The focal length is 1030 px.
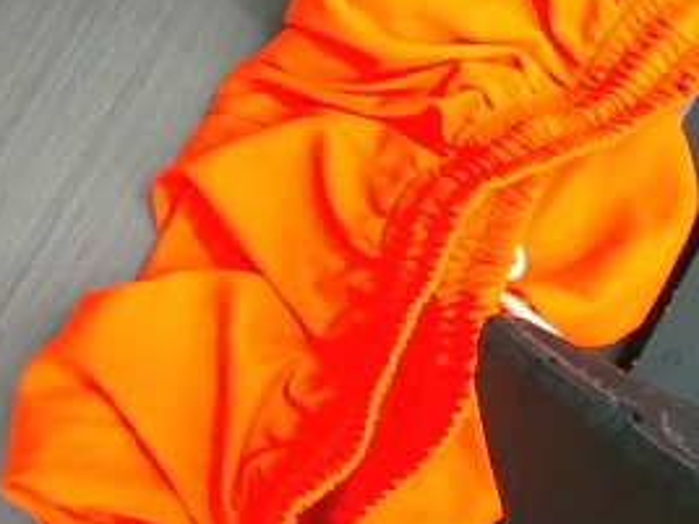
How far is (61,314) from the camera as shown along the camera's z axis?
456 millimetres

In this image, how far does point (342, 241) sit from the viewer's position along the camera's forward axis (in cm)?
43.0

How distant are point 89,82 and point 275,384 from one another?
171 millimetres

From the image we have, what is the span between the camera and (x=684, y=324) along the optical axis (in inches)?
19.40

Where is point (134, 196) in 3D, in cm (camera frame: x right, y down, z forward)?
(-10.0, -3.0, 46.7)

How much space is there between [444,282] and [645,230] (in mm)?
111

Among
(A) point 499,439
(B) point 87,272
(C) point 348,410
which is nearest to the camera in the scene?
(A) point 499,439

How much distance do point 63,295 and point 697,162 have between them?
1.002 feet

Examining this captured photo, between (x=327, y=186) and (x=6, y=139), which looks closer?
(x=327, y=186)

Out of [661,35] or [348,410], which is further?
[661,35]

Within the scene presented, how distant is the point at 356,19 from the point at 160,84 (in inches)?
4.22

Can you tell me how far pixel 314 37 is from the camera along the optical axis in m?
0.438

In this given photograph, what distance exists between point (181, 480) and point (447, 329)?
0.393ft

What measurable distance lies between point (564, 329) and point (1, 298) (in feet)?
0.804

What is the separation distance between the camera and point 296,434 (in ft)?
1.363

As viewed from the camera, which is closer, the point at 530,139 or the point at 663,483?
the point at 663,483

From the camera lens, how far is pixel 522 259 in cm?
44.3

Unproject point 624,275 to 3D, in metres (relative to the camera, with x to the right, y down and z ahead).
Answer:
(0.114, 0.005, 0.453)

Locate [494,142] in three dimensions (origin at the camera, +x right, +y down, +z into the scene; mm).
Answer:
(57, -49, 422)

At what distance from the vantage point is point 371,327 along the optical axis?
409 millimetres

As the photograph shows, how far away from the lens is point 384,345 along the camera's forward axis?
390 mm

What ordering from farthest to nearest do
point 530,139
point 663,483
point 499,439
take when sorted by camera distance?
point 530,139, point 499,439, point 663,483

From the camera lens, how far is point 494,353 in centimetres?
14.7
